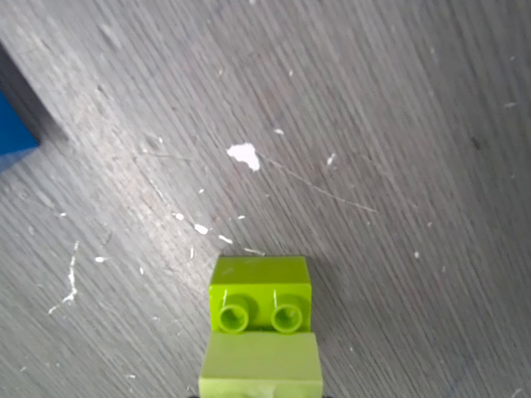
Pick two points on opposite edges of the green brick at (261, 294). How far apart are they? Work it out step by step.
Real size ≈ 3.0 cm
Opposite edges: (209, 296), (311, 294)
Size in pixels = √((311 − 209)² + (296 − 294)²) = 102 px
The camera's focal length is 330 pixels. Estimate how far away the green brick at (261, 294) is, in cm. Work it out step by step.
Depth = focal length × real size ÷ size in pixels = 330 × 3.0 ÷ 102 = 9.7 cm
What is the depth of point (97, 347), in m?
0.13
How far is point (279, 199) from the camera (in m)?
0.11
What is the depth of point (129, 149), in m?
0.11
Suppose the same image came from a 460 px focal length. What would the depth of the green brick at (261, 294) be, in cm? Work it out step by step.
Depth = focal length × real size ÷ size in pixels = 460 × 3.0 ÷ 102 = 13.5 cm
